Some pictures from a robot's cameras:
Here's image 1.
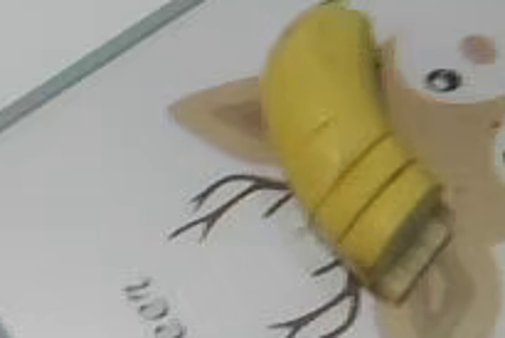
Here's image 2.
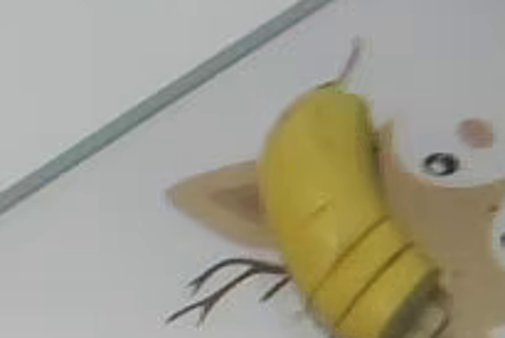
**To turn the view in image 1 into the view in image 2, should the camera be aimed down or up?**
up

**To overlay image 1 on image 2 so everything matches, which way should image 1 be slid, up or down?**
down

